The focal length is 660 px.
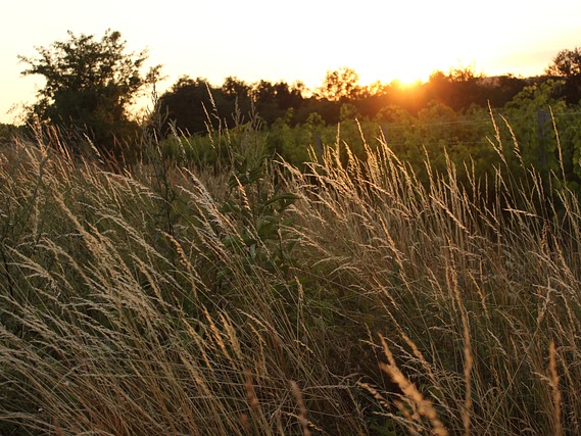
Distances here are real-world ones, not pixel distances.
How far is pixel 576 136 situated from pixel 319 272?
5269 mm

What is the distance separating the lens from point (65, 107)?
1999 cm

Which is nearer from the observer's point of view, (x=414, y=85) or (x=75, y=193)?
(x=75, y=193)

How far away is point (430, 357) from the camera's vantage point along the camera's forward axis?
2930 mm

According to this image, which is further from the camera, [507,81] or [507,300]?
[507,81]

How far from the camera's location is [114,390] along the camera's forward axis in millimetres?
2486

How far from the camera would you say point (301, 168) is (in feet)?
43.0

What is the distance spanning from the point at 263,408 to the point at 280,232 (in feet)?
3.21

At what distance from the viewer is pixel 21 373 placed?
276cm

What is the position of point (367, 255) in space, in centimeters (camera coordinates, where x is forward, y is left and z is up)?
(378, -44, -22)

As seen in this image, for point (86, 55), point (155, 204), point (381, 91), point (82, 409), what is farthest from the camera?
point (381, 91)

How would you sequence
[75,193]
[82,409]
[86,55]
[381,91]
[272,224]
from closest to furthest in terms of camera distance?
[82,409]
[272,224]
[75,193]
[86,55]
[381,91]

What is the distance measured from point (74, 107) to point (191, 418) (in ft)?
61.9

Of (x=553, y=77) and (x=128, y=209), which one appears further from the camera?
(x=553, y=77)

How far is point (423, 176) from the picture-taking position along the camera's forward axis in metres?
9.52

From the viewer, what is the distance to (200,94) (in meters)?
34.0

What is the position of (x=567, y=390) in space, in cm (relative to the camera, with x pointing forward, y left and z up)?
(244, -103, -64)

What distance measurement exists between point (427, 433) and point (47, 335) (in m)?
1.51

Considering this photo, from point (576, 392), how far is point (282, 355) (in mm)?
1110

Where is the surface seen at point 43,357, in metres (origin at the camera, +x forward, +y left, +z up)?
(3.19, 1.19, -0.67)

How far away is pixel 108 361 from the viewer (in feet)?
9.41

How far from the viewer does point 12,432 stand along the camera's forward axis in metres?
2.81

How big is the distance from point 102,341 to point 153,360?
464 millimetres
